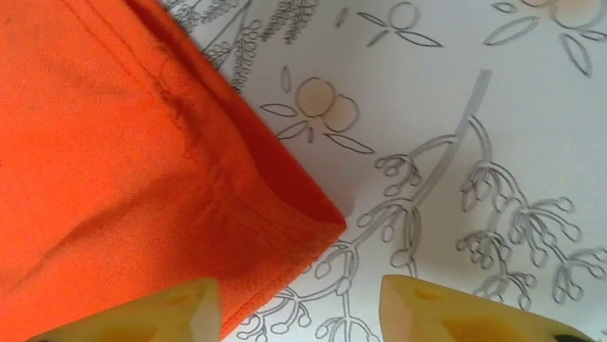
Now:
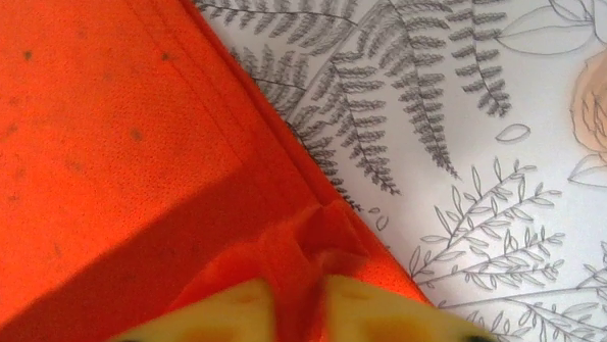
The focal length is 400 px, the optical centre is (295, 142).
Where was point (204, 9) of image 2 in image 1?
out of view
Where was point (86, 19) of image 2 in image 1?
out of view
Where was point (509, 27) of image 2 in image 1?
out of view
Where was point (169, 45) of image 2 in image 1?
out of view
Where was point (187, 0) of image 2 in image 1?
out of view
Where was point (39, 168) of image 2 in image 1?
out of view
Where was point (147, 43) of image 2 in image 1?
out of view
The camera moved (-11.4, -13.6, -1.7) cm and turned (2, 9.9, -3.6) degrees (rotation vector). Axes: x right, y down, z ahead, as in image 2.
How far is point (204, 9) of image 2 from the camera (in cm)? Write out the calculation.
Same point in image 1: out of view, so can't triangulate
Estimated depth ≈ 12.6 cm
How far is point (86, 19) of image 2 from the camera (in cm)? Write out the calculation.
Same point in image 1: out of view, so can't triangulate
Estimated depth ≈ 13.1 cm
